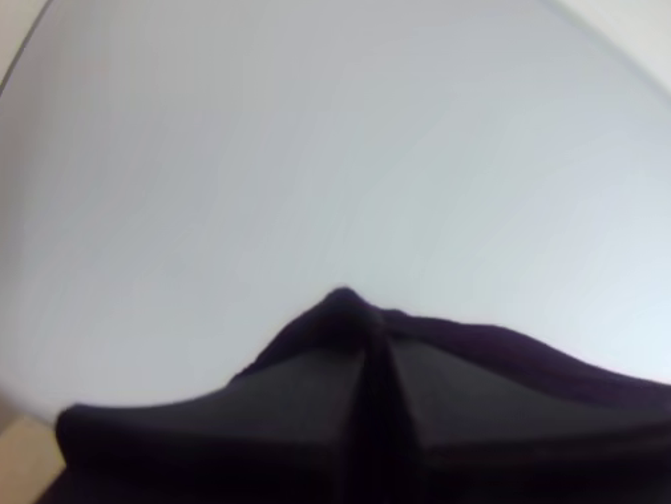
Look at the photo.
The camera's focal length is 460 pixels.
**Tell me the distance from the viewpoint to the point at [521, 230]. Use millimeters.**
About 883 millimeters from the camera.

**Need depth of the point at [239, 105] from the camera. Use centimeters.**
I'd say 80.1 centimeters.

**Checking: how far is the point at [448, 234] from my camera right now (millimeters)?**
861 millimeters, roughly.

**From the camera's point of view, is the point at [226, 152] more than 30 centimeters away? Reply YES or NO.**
YES

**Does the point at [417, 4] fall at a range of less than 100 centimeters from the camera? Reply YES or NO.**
YES

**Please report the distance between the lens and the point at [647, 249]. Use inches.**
I'd estimate 37.0 inches.

